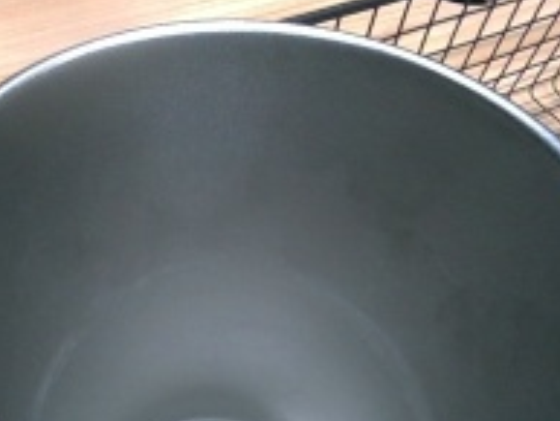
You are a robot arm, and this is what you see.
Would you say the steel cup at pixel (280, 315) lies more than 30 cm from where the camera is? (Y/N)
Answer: N
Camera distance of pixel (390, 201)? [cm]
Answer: 10.6 cm
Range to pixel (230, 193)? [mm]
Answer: 111 mm
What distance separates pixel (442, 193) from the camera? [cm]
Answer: 10.0 cm
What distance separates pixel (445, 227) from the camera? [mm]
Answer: 101 mm
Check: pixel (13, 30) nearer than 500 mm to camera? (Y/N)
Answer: Y
